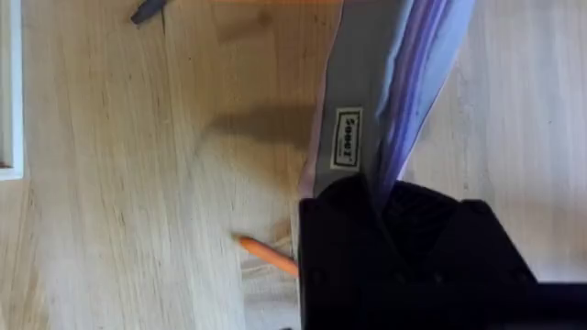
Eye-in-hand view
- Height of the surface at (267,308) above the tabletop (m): 0.000
